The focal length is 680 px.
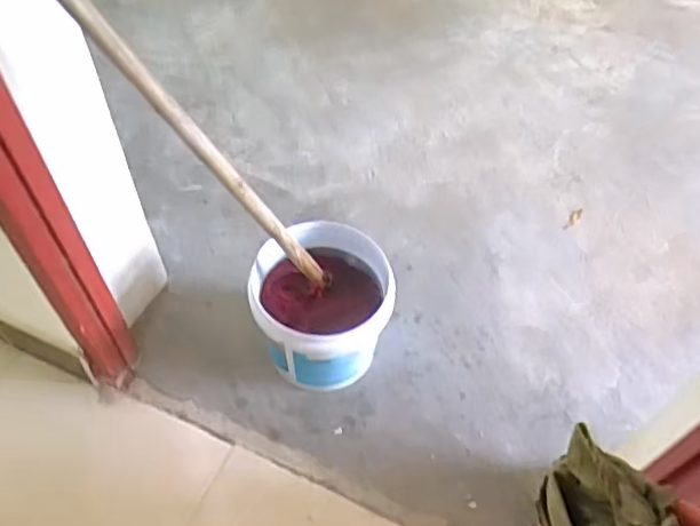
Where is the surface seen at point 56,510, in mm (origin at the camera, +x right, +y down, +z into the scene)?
(-558, 471, 1288)

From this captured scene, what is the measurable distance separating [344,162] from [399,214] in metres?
0.204

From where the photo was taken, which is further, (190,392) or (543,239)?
(543,239)

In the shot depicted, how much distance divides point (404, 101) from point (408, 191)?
34.1cm

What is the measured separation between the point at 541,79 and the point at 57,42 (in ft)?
4.767

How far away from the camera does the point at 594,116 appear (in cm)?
199.0

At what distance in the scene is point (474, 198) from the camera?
1.707 m

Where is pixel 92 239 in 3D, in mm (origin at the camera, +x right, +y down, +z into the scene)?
(-469, -43, 1231)

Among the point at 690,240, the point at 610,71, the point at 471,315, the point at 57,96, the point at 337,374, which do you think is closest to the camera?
the point at 57,96

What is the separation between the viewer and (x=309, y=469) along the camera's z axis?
4.266ft

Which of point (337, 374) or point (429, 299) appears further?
point (429, 299)

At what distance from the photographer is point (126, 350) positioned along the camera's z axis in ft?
4.426

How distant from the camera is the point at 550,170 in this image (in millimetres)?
1740

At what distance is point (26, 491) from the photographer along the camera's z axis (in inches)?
51.41

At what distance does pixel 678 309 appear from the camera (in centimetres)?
157.2

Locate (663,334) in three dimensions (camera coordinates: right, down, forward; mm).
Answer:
(712, 162, 1533)

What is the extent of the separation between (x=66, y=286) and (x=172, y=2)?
1.327m

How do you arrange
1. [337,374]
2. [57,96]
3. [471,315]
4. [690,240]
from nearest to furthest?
[57,96], [337,374], [471,315], [690,240]

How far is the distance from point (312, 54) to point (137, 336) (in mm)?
1016

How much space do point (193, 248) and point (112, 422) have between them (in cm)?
43.0

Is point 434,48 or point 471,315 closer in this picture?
point 471,315

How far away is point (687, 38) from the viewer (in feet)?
6.928

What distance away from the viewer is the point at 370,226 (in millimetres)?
1668
